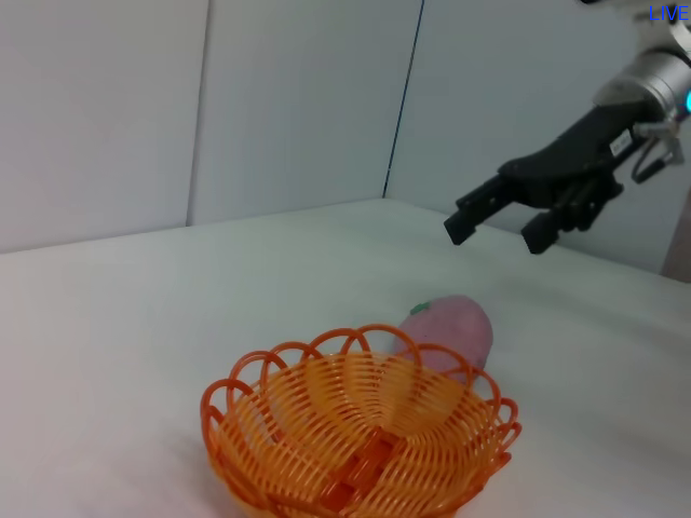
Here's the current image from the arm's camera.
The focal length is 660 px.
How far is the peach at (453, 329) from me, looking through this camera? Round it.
39 cm
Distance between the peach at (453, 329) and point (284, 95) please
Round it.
37 cm
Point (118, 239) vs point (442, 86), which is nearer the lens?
point (118, 239)
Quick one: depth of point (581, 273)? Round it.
70 cm
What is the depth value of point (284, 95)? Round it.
66 cm
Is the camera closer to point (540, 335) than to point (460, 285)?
yes
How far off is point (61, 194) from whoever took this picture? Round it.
50 cm
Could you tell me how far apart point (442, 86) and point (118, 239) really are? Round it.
46 cm
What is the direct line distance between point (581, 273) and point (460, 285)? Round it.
18 cm
